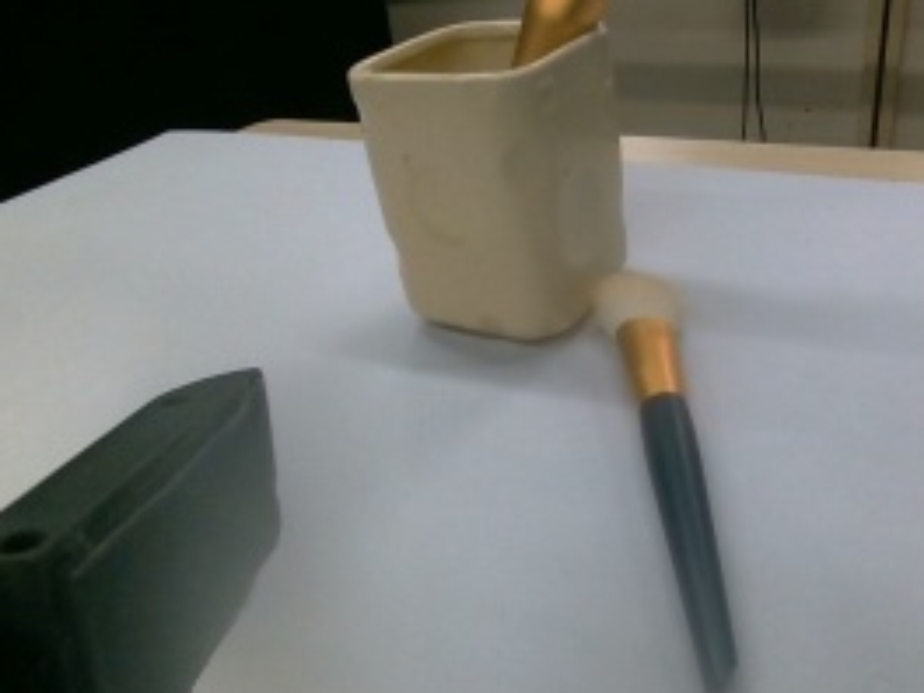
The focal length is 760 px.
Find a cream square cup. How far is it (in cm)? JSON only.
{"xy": [491, 138], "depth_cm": 25.6}
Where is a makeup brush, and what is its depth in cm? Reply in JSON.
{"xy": [635, 302], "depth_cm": 29.2}
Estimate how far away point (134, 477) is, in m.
0.061
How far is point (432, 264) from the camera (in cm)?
30.1
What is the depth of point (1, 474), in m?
0.277
